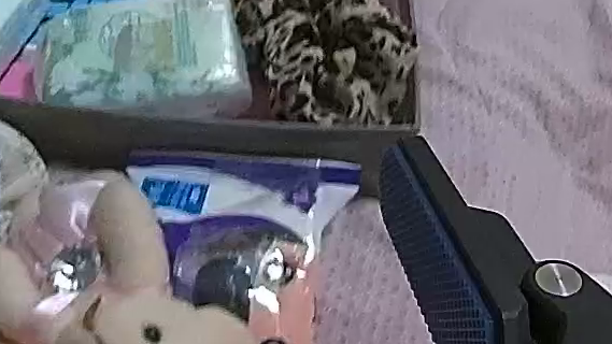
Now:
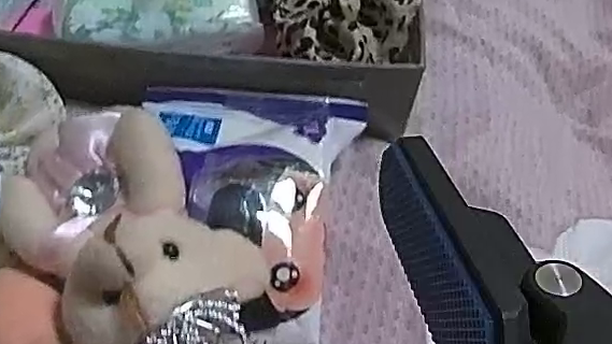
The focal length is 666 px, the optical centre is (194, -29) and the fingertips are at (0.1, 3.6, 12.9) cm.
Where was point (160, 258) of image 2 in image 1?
[141, 343]
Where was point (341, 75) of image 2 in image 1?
[332, 137]
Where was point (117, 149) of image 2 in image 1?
[99, 222]
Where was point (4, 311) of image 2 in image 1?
out of view
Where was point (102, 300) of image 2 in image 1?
out of view
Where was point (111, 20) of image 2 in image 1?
[92, 82]
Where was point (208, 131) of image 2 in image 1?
[193, 199]
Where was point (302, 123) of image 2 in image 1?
[292, 189]
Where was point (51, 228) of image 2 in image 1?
[32, 303]
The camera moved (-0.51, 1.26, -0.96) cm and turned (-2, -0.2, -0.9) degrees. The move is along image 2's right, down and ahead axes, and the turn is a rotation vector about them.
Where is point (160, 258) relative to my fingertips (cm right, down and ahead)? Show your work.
In image 1: (141, 343)
Lens distortion: too large to triangulate
Estimated depth: about 15.1 cm
Right of the camera: about -0.8 cm
Down from the camera: about 7.0 cm
From the fingertips = (right, down, depth) - fingertips = (-0.8, 7.0, 15.1) - (0.1, 3.6, 12.9) = (-0.9, 3.4, 2.2) cm
Would the fingertips close on that exact spot? no
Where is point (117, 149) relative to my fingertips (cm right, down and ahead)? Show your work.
In image 1: (99, 222)
Lens distortion: too large to triangulate
Estimated depth: about 19.2 cm
Right of the camera: about -2.3 cm
Down from the camera: about 5.3 cm
From the fingertips = (right, down, depth) - fingertips = (-2.3, 5.3, 19.2) - (0.1, 3.6, 12.9) = (-2.4, 1.7, 6.3) cm
Would the fingertips close on that exact spot? no
